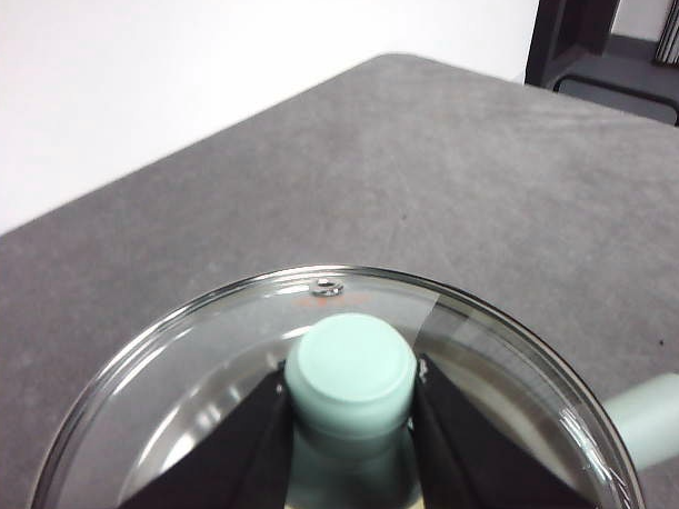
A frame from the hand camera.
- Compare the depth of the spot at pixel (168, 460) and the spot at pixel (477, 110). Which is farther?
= spot at pixel (477, 110)
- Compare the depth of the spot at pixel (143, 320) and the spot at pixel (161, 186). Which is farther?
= spot at pixel (161, 186)
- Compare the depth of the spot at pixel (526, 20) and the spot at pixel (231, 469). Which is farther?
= spot at pixel (526, 20)
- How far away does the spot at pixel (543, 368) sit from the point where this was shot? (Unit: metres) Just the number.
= 0.155
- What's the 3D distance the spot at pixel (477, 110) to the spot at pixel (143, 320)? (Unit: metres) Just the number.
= 0.494
